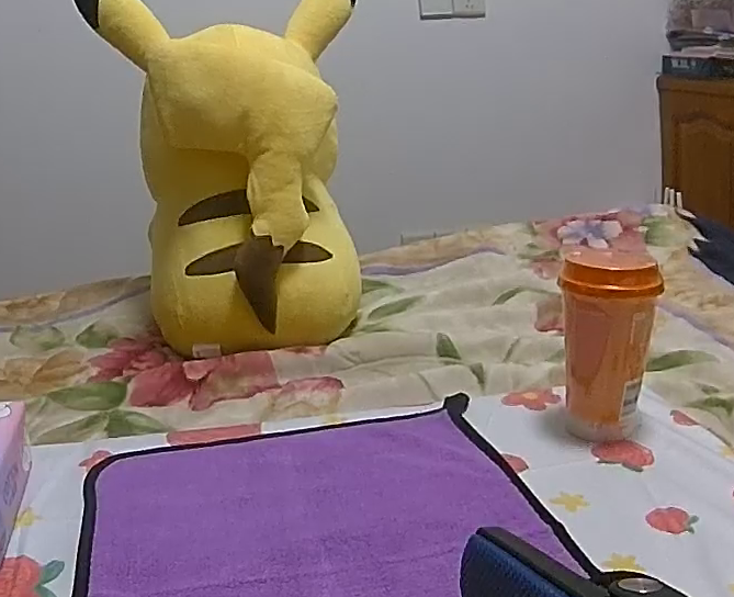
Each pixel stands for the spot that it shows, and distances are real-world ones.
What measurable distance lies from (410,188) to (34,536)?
1.562m

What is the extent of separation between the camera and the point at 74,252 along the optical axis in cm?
176.2

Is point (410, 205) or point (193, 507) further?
point (410, 205)

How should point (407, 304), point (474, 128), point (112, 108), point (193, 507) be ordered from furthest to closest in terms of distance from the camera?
point (474, 128) > point (112, 108) > point (407, 304) > point (193, 507)

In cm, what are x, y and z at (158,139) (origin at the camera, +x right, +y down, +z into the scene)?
(-22.2, -17.5, 85.9)

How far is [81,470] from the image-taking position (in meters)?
0.574

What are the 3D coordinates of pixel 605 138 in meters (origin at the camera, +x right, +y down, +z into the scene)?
(0.633, -0.415, 2.056)

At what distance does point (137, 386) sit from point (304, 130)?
0.995 ft

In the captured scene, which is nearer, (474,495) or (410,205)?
(474,495)

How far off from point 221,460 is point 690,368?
1.547 ft

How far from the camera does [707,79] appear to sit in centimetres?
186.5

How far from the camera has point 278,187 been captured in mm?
803

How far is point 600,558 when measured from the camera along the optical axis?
45.5 centimetres

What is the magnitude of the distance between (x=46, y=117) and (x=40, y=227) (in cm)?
25.0

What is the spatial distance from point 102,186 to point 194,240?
1007 millimetres

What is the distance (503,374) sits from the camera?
775 mm

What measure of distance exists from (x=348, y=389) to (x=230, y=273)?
17.0 cm

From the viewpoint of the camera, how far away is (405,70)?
187.6 centimetres

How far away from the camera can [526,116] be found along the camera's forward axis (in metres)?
1.984

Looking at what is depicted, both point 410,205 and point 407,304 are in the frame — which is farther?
point 410,205

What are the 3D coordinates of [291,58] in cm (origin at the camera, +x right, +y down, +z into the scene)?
(-7.6, -26.0, 85.9)

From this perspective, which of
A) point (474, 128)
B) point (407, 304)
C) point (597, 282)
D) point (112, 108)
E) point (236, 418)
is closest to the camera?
point (597, 282)

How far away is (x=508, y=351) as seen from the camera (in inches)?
32.96
